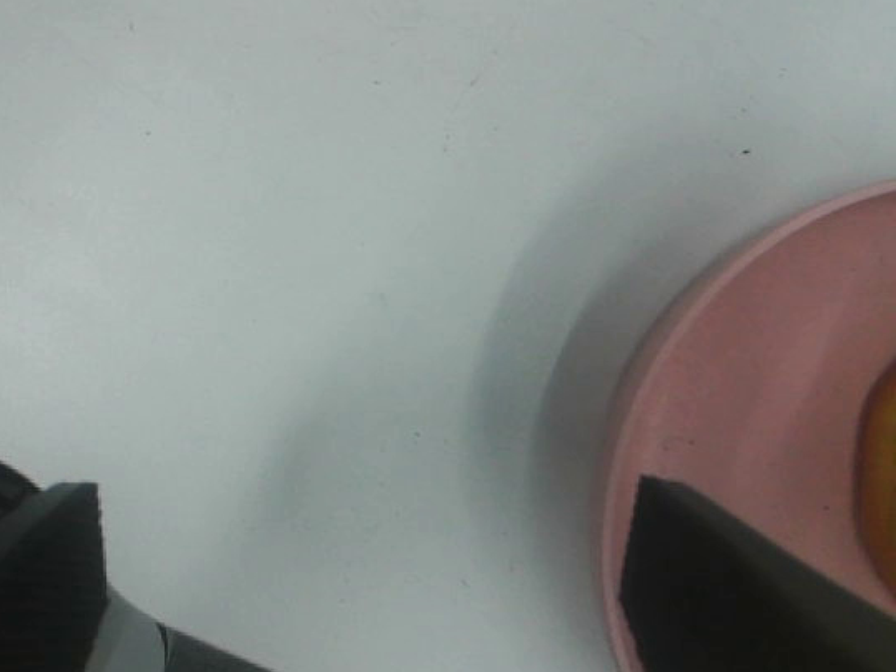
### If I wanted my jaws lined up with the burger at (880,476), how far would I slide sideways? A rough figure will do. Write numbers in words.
Right: six inches.

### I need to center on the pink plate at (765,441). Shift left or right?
Right.

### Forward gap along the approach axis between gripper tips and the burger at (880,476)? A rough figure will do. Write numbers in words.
Four inches.

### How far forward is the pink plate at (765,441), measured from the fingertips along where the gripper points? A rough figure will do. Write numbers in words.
Five inches.

